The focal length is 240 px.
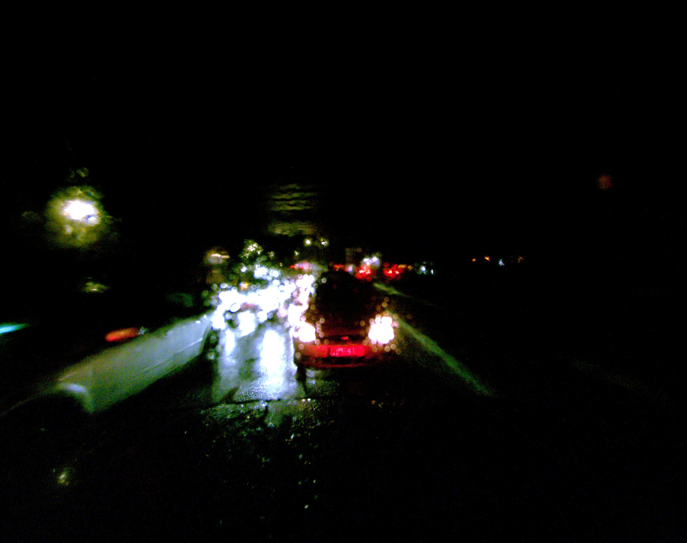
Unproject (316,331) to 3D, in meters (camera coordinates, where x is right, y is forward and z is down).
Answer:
(-0.43, 3.66, 0.87)

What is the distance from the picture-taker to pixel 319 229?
1940 cm

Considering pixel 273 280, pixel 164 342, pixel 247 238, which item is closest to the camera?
pixel 164 342

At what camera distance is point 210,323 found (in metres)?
4.33

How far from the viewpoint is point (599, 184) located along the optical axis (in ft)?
9.29

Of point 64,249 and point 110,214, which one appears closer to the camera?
point 64,249

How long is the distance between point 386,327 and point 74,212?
14742mm

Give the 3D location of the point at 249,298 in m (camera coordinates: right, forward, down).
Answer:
(-3.24, 8.18, 0.83)

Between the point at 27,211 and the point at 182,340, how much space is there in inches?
455

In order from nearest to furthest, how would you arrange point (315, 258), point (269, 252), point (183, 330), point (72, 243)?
1. point (183, 330)
2. point (72, 243)
3. point (315, 258)
4. point (269, 252)

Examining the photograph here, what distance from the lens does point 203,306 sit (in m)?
4.46

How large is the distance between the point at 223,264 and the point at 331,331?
24056mm

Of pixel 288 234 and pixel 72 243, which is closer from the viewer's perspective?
pixel 72 243

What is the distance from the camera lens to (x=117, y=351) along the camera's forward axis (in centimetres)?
240

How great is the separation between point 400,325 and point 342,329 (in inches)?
137

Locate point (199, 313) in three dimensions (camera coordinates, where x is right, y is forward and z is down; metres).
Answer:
(-2.57, 4.28, 0.70)

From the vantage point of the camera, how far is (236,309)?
8.02 m

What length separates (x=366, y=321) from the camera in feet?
13.1

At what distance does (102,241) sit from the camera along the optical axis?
12015 mm

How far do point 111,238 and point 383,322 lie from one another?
15506 millimetres

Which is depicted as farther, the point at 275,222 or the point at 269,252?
the point at 269,252

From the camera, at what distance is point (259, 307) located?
8217 millimetres

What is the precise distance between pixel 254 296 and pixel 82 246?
9622 millimetres
